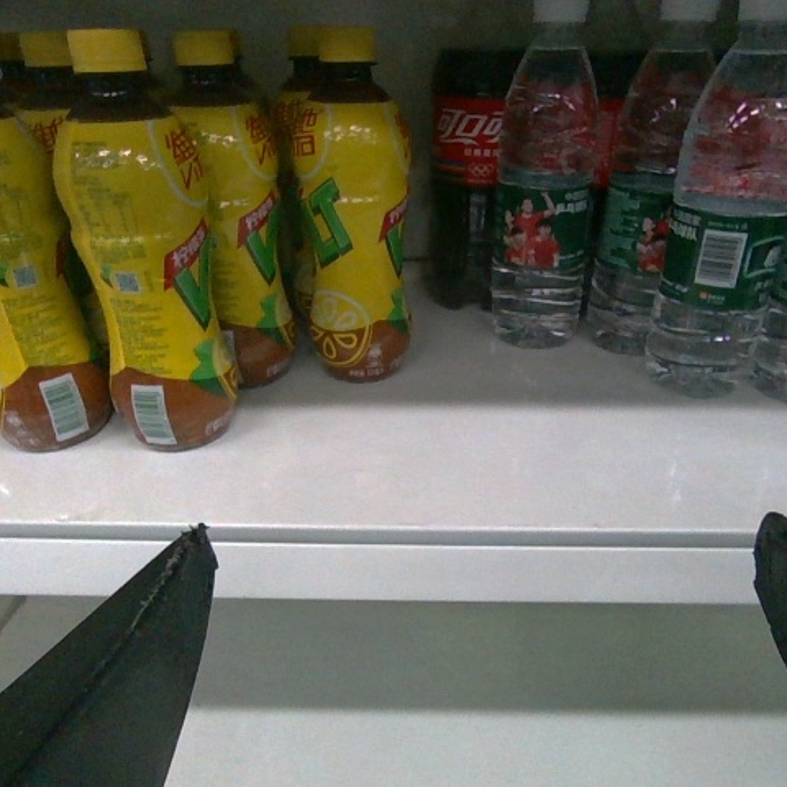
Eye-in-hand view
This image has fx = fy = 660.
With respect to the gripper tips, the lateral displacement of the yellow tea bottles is 0.133m to the left.
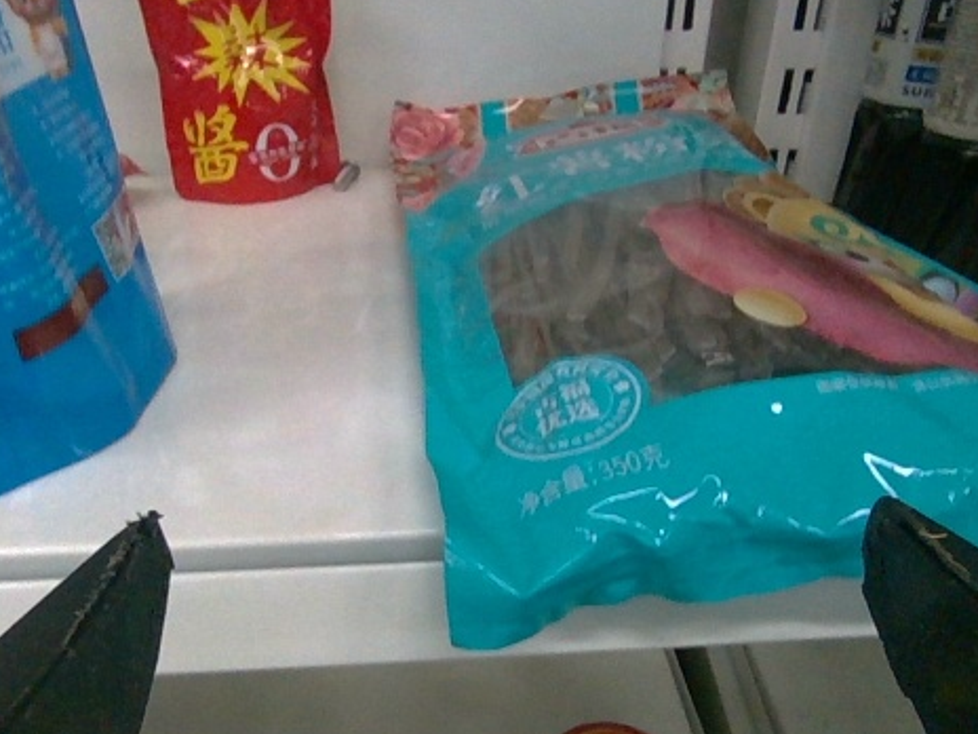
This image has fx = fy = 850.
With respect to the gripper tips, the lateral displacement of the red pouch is 0.112m to the left.
